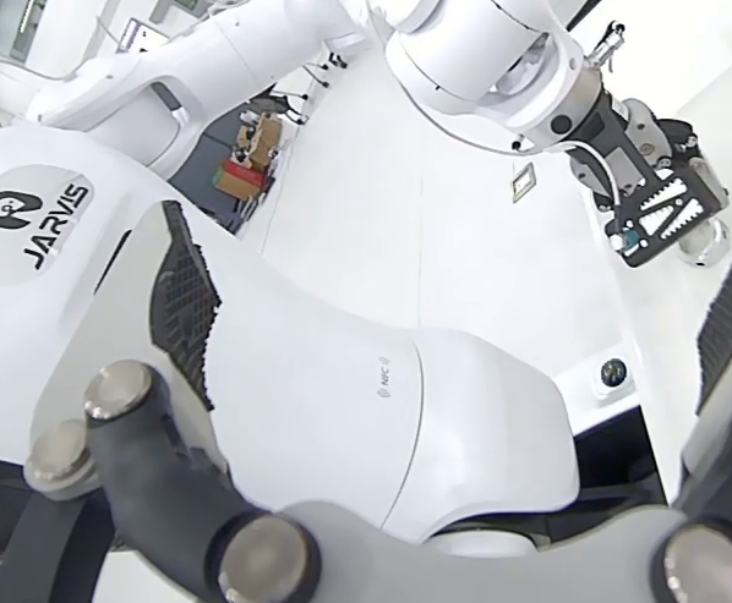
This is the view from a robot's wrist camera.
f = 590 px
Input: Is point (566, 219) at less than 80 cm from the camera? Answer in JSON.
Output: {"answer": false}
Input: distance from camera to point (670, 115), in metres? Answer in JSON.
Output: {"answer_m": 0.587}
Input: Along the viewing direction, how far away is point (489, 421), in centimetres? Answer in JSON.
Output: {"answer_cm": 55.7}
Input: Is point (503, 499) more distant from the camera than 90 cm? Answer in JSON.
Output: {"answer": false}
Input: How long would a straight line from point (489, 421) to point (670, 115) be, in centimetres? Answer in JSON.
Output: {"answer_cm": 38.2}
